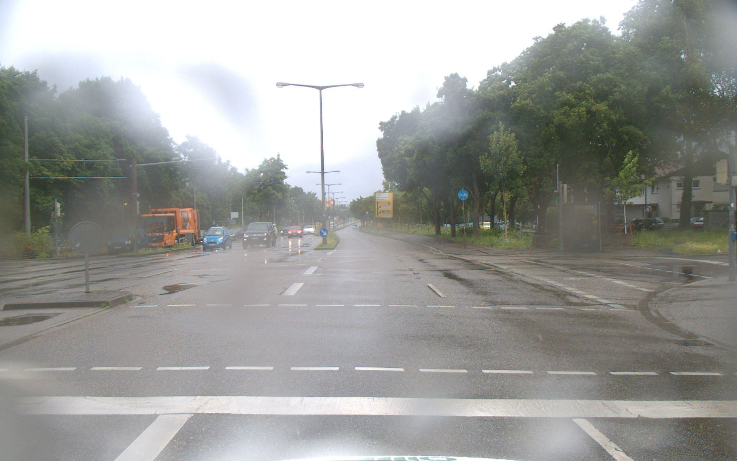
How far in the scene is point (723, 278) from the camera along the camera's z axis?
53.4 feet

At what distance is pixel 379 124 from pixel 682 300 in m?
55.6

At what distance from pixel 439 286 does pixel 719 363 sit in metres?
8.09

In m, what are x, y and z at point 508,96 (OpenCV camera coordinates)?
(9.46, -8.78, 43.85)

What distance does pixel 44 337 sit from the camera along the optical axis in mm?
8626

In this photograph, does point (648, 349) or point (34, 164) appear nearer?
point (648, 349)

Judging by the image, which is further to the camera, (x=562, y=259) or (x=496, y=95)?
(x=496, y=95)

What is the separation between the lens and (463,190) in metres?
47.4

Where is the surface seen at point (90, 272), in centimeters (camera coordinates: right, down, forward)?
(-590, 91, 1285)

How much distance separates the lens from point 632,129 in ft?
134

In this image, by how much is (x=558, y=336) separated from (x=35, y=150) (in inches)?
2431

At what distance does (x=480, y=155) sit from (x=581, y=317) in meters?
34.4

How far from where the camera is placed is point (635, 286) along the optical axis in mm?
15336

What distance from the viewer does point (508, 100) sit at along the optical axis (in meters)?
44.6

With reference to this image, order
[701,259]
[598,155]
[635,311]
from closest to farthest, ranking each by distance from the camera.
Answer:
1. [635,311]
2. [701,259]
3. [598,155]

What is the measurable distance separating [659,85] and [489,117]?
448 inches

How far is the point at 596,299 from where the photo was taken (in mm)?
12897

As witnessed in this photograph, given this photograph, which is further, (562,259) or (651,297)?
(562,259)

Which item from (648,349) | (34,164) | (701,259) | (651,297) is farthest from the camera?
(34,164)

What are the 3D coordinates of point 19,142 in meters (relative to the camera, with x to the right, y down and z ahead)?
(-31.67, -7.16, 55.24)

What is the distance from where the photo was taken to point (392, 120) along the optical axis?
65.4m

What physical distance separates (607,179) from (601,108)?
433cm

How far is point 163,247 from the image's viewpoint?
43.5m
